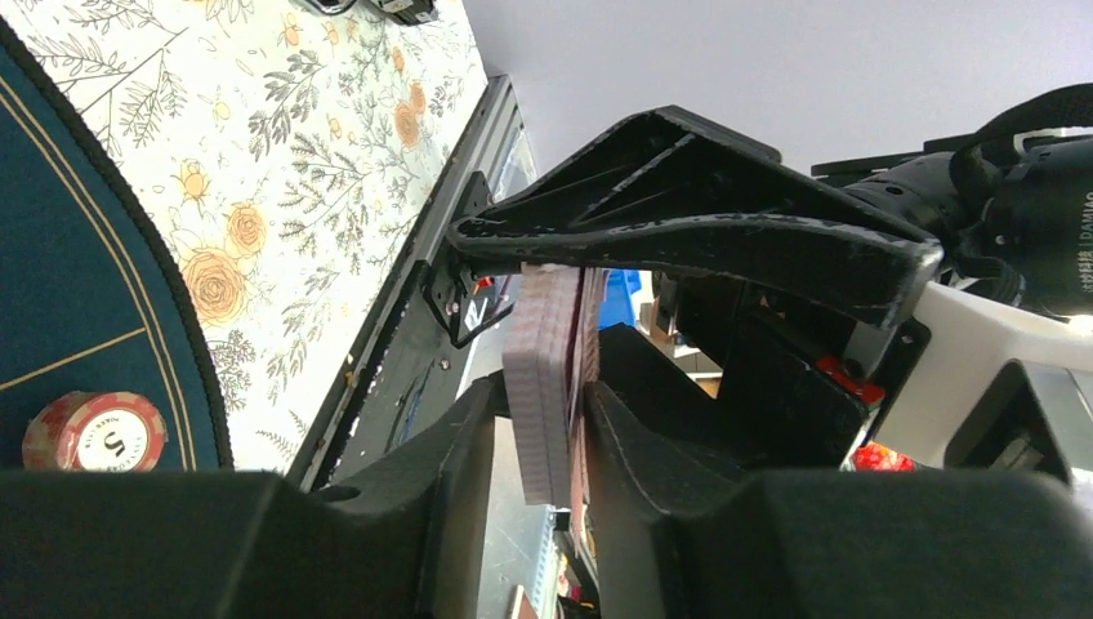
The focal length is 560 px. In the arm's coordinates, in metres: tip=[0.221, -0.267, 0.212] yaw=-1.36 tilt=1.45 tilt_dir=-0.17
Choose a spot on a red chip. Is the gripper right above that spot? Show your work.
Red chip: pixel (94, 432)
Where the gripper would land: (63, 410)
Error right in the picture ≈ 0.010 m
Error up in the picture ≈ -0.008 m
Picture right, in the arm's axes = (cos(yaw), sin(yaw)) = (cos(-1.36), sin(-1.36)) = (0.209, -0.978)
Picture up, in the arm's axes = (-sin(yaw), cos(yaw)) = (0.978, 0.209)
Move = error right · picture right + error up · picture up = 0.010 · (0.209, -0.978) + (-0.008) · (0.978, 0.209) = (-0.006, -0.011) m
Target = tip + move = (0.221, -0.267) + (-0.006, -0.011) = (0.215, -0.278) m
Length of the move = √((-0.006)² + (-0.011)²) = 0.013 m
Lined up (within 0.02 m)? 0.013 < 0.02, so yes
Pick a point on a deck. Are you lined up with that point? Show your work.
Deck: pixel (548, 387)
Where the gripper would land: (63, 410)
Error right in the picture ≈ -0.018 m, ignoring height (the point only appears right of the landing spot because of the viewpoint)
Error up in the picture ≈ -0.004 m
Picture right, in the arm's axes = (cos(yaw), sin(yaw)) = (cos(-1.36), sin(-1.36)) = (0.209, -0.978)
Picture up, in the arm's axes = (-sin(yaw), cos(yaw)) = (0.978, 0.209)
Move = error right · picture right + error up · picture up = -0.018 · (0.209, -0.978) + (-0.004) · (0.978, 0.209) = (-0.008, 0.017) m
Target = tip + move = (0.221, -0.267) + (-0.008, 0.017) = (0.213, -0.250) m
Length of the move = √((-0.008)² + 0.017²) = 0.019 m
Lined up (within 0.02 m)? 0.019 < 0.02, so yes
